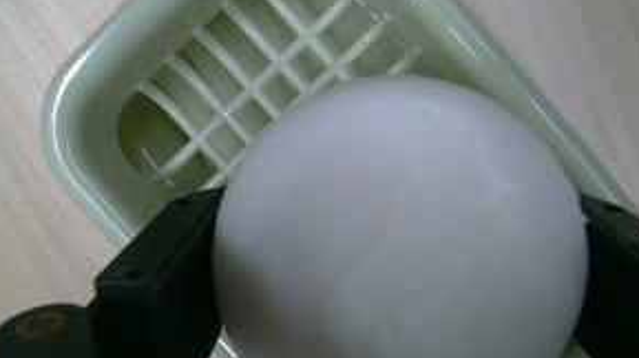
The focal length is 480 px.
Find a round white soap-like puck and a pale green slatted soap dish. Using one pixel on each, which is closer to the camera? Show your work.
Round white soap-like puck: pixel (399, 257), depth ≈ 6.9 cm
Pale green slatted soap dish: pixel (292, 5), depth ≈ 11.5 cm
Compare the depths: 6.9 < 11.5
Closer: round white soap-like puck
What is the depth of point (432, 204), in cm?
6.8
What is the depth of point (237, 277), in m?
0.075
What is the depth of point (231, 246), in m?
0.075
